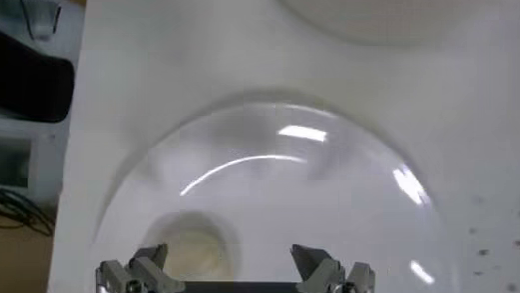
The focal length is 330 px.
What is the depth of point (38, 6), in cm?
89.2
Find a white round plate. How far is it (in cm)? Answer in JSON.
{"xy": [269, 167], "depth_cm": 30.7}
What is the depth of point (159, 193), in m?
0.296
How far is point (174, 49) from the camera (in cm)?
32.6
